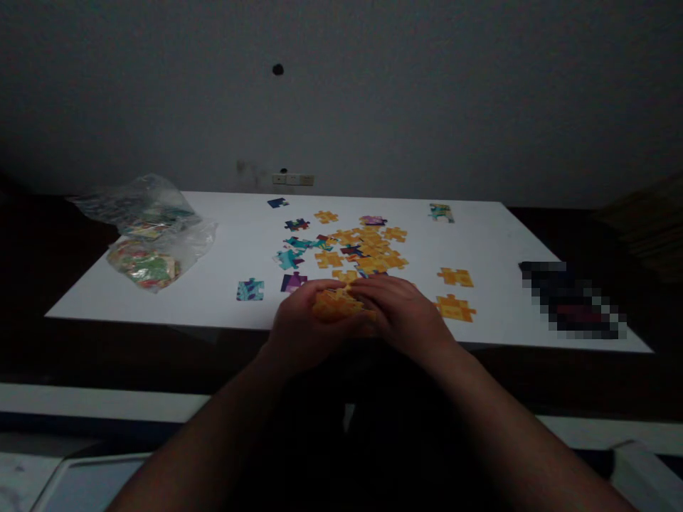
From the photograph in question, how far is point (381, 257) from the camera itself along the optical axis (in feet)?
1.484

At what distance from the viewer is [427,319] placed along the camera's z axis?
0.297 metres

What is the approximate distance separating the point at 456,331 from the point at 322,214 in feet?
1.245

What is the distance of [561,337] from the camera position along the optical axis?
16.77 inches

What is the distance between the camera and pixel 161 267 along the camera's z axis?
0.316 metres

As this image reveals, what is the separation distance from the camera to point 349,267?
16.65 inches

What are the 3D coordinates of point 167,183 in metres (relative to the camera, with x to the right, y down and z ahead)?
(-0.284, -0.158, 0.306)

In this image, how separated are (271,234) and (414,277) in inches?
11.74

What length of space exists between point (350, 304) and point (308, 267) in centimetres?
15.4

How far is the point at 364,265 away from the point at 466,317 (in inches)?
7.21

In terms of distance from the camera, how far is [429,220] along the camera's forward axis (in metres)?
0.563

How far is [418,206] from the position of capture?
59.9 centimetres

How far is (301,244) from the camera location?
44.5 centimetres

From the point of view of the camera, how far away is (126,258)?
30.2 centimetres

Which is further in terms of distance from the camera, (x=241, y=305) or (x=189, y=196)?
(x=189, y=196)

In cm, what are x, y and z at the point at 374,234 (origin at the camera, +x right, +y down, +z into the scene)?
(6.5, -6.1, 49.7)

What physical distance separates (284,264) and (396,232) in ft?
0.872

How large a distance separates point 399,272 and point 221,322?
32.6 centimetres

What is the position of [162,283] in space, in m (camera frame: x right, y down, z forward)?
(-0.302, 0.064, 0.320)

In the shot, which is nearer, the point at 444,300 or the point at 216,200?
the point at 444,300

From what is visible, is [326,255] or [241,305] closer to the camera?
[241,305]
